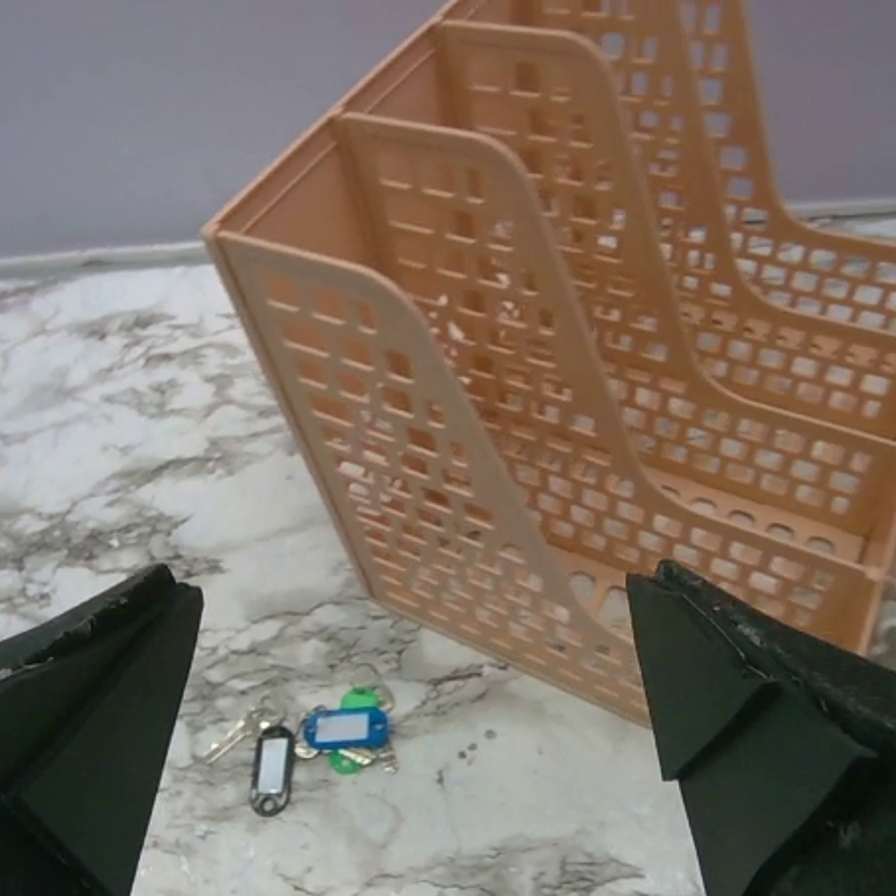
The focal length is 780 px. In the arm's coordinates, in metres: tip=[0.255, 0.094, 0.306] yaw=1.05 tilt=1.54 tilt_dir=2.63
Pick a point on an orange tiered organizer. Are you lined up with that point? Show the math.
Orange tiered organizer: at (595, 356)
Spot straight below the gripper: (521, 888)
Gap right in the picture: about 0.056 m
Gap up in the picture: about 0.173 m
Picture right, in the arm's axes = (cos(yaw), sin(yaw)) = (cos(1.05), sin(1.05)) = (0.498, 0.867)
Picture up, in the arm's axes = (-sin(yaw), cos(yaw)) = (-0.867, 0.498)
Move = gap right * picture right + gap up * picture up = 0.056 * (0.498, 0.867) + 0.173 * (-0.867, 0.498) = (-0.122, 0.135) m
New position = tip + move = (0.255, 0.094) + (-0.122, 0.135) = (0.133, 0.229) m
Length of the move = sqrt((-0.122)^2 + 0.135^2) = 0.182 m
Lined up (within 0.02 m)? 0.182 >= 0.02, so no
